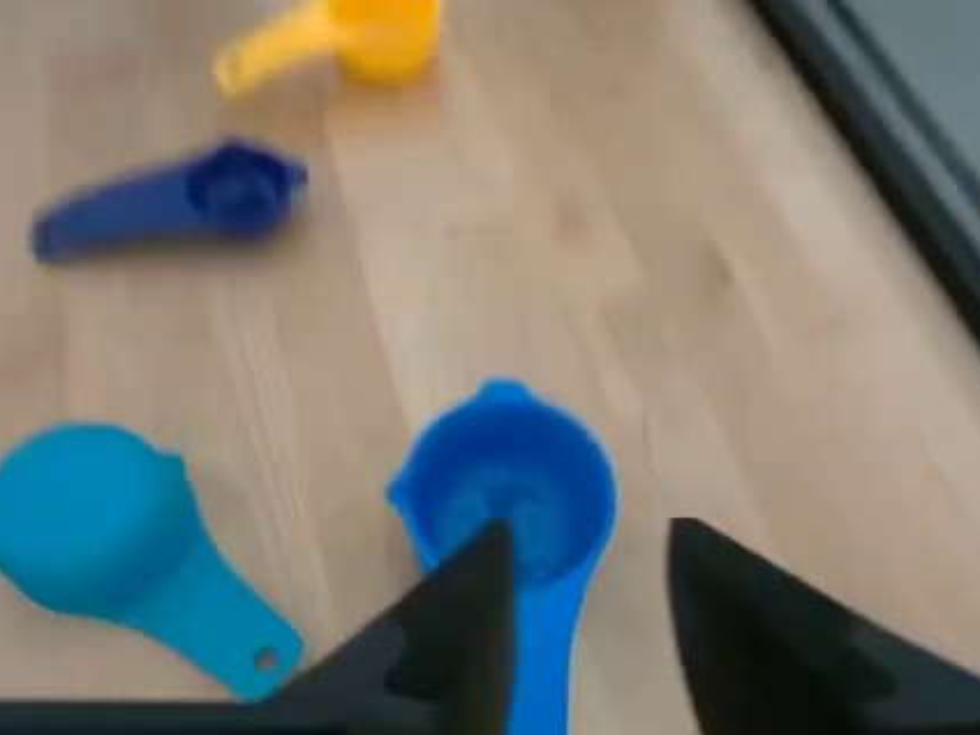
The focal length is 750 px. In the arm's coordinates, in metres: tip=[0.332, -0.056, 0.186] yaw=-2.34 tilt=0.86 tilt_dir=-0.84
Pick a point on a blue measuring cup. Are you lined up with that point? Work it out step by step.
Blue measuring cup: pixel (93, 535)
Going straight down, the gripper lands at: (501, 715)
Gap right in the image ≈ -0.147 m
Gap up in the image ≈ 0.053 m
Image right, in the arm's axes = (cos(yaw), sin(yaw)) = (cos(-2.34), sin(-2.34)) = (-0.696, -0.718)
Image up, in the arm's axes = (-sin(yaw), cos(yaw)) = (0.718, -0.696)
Move = gap right × image right + gap up × image up = -0.147 × (-0.696, -0.718) + 0.053 × (0.718, -0.696) = (0.140, 0.069) m
Target = tip + move = (0.332, -0.056) + (0.140, 0.069) = (0.472, 0.013) m
Length of the move = √(0.140² + 0.069²) = 0.156 m
Lined up (within 0.02 m)? 0.156 ≥ 0.02, so no
